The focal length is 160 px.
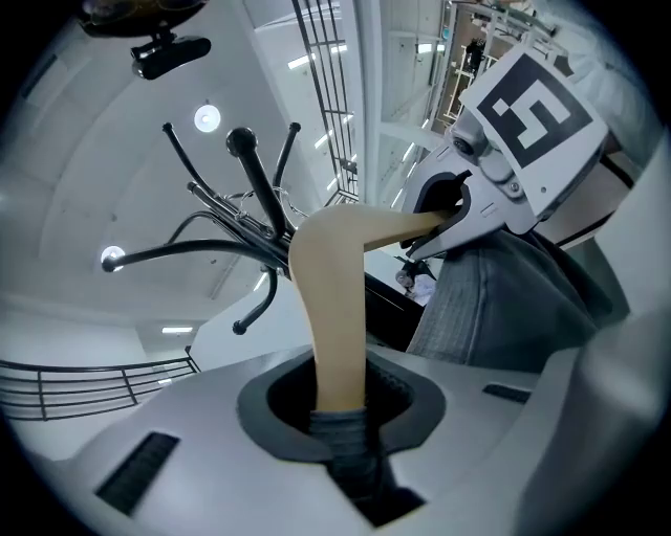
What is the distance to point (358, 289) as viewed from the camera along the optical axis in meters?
0.100

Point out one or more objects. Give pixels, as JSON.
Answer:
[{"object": "rack", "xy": [267, 193]}, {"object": "hanger", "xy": [336, 304]}]

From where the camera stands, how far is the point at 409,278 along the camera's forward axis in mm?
2032

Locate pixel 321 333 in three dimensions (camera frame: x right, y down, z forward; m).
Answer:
(-0.008, 0.039, 0.088)

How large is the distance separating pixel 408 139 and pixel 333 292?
3.466 m

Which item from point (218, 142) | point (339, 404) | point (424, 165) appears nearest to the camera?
point (339, 404)

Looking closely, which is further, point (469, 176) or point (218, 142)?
point (218, 142)

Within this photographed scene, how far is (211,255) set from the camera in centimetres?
431.1

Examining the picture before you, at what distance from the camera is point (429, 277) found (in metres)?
1.890

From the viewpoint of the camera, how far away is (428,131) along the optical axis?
1962 mm

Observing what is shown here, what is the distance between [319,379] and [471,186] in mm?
182

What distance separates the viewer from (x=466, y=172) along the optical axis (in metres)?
0.096

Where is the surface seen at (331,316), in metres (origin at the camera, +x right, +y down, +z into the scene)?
(-0.002, 0.030, 0.092)

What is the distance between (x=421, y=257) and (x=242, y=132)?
7.43 inches

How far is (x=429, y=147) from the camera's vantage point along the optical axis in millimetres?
2143

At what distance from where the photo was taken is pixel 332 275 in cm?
10.0

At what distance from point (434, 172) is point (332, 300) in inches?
5.70

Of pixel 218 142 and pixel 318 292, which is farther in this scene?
pixel 218 142
